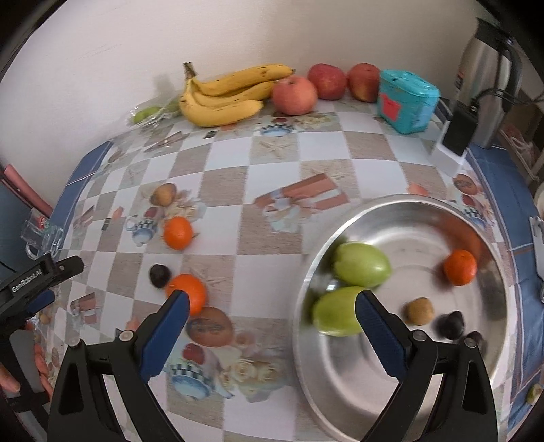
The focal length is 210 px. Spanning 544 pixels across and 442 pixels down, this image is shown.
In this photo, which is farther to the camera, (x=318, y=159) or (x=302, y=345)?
(x=318, y=159)

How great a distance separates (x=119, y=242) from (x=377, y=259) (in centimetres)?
32.8

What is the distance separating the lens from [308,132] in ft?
0.90

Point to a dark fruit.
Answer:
(451,325)

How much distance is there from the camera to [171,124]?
38.4cm

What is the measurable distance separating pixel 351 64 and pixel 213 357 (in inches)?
20.92

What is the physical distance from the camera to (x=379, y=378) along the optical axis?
130 mm

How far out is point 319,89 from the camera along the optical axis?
291mm

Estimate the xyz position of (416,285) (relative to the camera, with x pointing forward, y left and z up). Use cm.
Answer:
(16.0, -13.8, -4.9)

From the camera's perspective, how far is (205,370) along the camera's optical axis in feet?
0.52

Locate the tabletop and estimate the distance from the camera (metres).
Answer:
[360,170], 0.227 metres

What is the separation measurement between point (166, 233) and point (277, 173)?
0.484 ft

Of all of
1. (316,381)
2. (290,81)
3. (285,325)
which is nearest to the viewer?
(316,381)

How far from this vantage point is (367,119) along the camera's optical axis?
272 millimetres

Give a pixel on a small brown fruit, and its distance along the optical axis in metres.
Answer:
[420, 310], 0.135 metres

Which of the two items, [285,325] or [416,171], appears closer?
[285,325]

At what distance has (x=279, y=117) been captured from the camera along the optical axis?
30.6cm

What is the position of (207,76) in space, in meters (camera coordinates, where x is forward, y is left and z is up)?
(0.347, 0.140, 0.346)

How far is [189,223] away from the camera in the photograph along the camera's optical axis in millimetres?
217

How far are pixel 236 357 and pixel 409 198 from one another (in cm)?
21.7

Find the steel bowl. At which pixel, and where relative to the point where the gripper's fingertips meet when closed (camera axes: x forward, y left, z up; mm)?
[410,238], offset (49, -141, 32)
